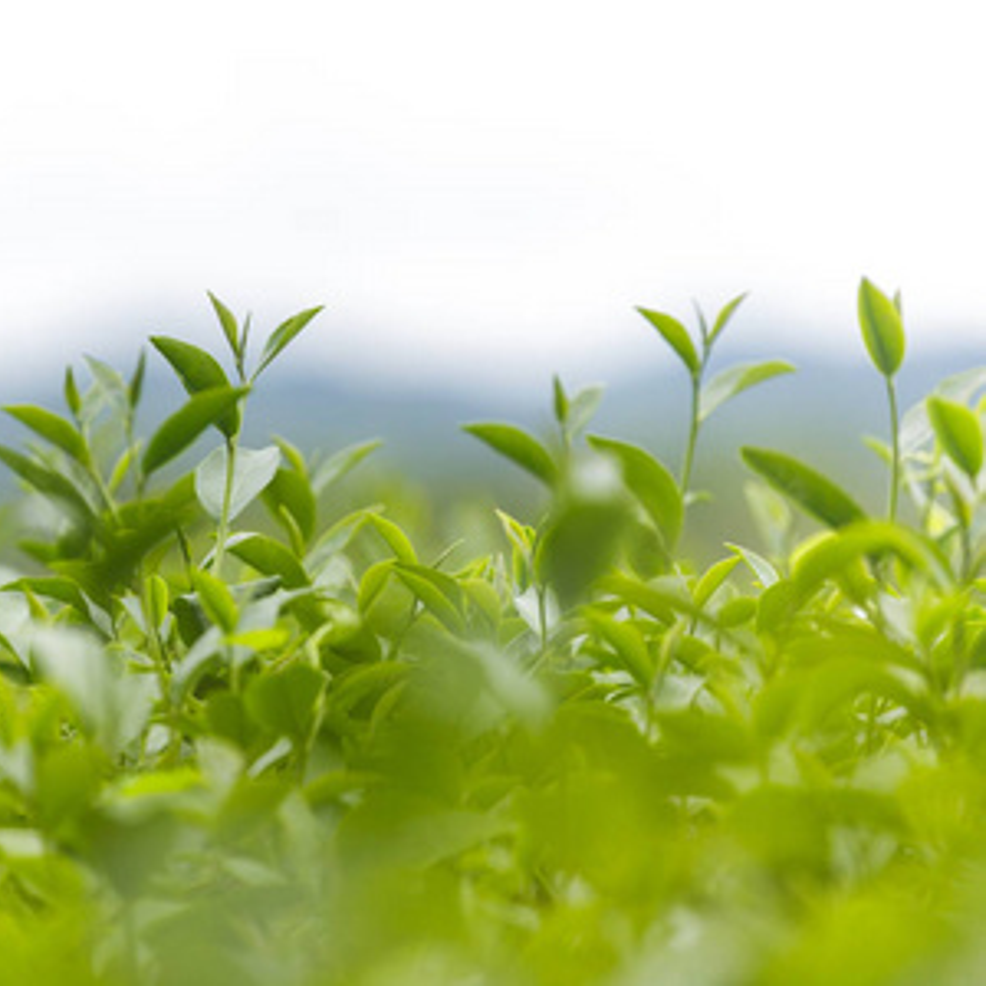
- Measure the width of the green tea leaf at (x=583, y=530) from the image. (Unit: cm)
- Roughly 2.2 cm
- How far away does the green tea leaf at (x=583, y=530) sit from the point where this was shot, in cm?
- Roughly 61.6 cm
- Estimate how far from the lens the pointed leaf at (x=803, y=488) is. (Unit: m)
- Roughly 0.705 m
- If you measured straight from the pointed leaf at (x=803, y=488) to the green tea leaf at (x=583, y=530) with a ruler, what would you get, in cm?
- Roughly 12.4 cm
